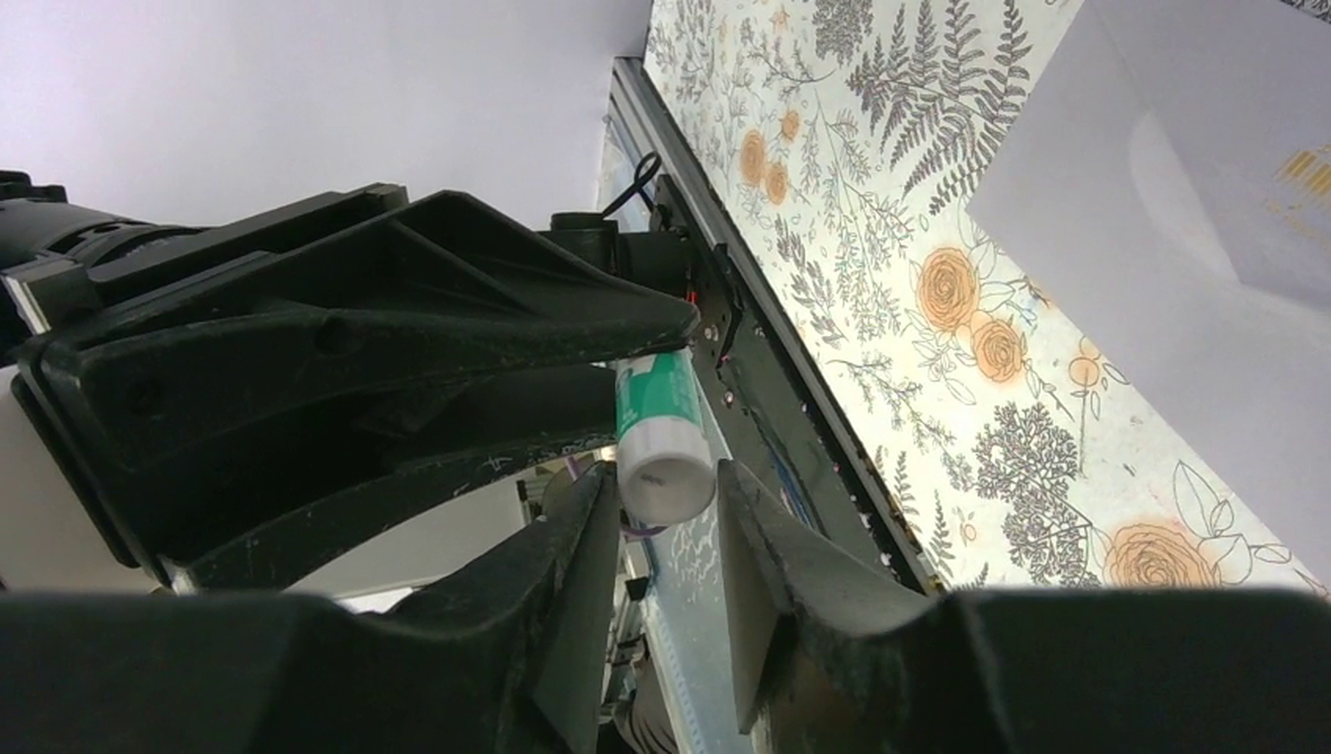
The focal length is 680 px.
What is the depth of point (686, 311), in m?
0.165
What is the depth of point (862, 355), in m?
0.390
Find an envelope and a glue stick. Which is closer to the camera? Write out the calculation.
Envelope: at (1152, 200), depth ≈ 22.4 cm
Glue stick: at (667, 472), depth ≈ 13.4 cm
Compare the depths: 13.4 < 22.4
Closer to the camera: glue stick
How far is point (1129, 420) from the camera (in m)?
0.242
